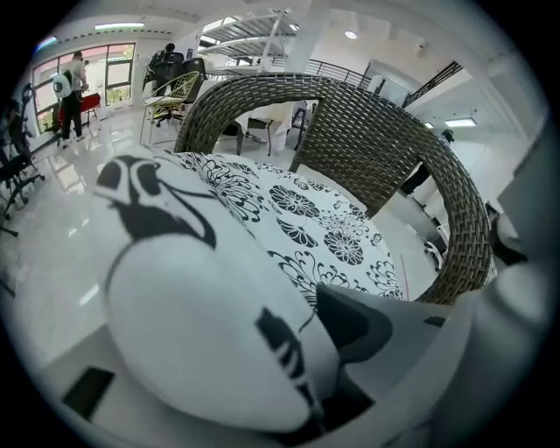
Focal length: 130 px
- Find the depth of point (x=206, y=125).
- Depth: 19.1 cm.
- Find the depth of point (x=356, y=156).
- Depth: 27.2 cm.
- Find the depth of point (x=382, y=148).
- Depth: 23.6 cm.
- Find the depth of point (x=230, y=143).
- Depth: 139.1 cm.
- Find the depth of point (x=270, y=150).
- Depth: 142.5 cm.
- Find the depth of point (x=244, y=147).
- Depth: 142.4 cm.
